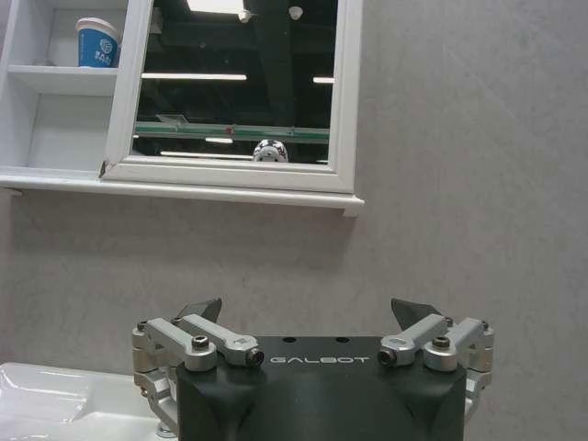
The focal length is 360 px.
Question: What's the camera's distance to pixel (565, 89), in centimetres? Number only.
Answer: 73.7

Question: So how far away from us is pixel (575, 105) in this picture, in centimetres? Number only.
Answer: 73.1

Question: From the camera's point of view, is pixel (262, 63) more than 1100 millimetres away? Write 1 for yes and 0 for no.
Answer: 0

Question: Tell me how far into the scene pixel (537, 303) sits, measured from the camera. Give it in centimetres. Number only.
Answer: 68.8

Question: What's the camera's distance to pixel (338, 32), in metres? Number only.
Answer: 0.685

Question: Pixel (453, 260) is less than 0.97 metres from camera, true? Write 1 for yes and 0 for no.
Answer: 1

